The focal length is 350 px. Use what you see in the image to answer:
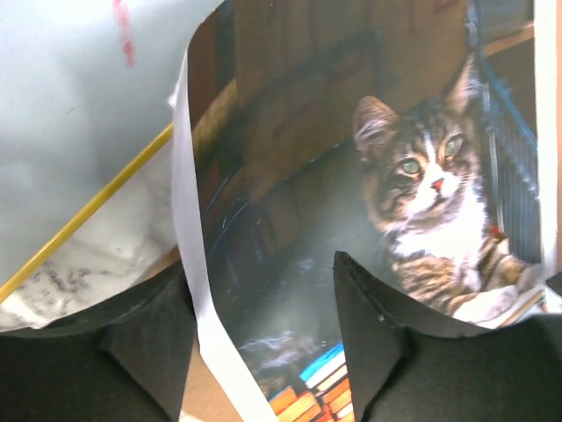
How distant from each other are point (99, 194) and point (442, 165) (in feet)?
0.650

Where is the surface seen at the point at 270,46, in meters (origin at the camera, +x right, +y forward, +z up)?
(-0.006, 0.148, 0.073)

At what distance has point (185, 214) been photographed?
0.157 meters

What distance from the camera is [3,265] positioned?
13.8 cm

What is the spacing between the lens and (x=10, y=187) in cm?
13.2

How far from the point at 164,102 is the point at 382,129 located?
0.375 ft

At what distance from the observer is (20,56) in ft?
0.402

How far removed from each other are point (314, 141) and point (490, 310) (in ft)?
0.767

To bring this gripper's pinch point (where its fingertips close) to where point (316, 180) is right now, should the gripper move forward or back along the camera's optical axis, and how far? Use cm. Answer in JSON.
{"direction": "forward", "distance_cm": 2.9}

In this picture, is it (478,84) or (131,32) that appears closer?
(131,32)

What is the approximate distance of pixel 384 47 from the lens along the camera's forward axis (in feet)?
0.578

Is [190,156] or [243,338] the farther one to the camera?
[243,338]

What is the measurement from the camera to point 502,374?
0.130 feet

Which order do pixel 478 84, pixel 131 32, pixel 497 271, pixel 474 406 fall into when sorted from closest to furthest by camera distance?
pixel 474 406 < pixel 131 32 < pixel 478 84 < pixel 497 271

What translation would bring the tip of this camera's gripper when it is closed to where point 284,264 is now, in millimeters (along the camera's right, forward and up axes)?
(7, 35, -7)

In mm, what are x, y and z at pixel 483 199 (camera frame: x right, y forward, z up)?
(146, 250, 12)

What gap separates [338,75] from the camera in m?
0.168

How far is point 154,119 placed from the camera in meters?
0.146

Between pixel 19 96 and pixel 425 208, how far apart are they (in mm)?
219

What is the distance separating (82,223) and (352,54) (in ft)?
0.483

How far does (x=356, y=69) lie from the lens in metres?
0.172

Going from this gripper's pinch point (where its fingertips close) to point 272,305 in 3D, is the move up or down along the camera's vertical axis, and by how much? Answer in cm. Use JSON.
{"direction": "down", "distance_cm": 3.1}

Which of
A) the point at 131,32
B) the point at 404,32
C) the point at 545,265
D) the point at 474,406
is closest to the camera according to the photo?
the point at 474,406

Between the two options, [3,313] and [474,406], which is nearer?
[474,406]

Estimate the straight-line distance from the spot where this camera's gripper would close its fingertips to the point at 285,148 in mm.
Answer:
54

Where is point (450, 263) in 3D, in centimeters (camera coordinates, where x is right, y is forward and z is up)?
(12.3, 25.2, -3.5)

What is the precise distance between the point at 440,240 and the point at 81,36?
234 mm
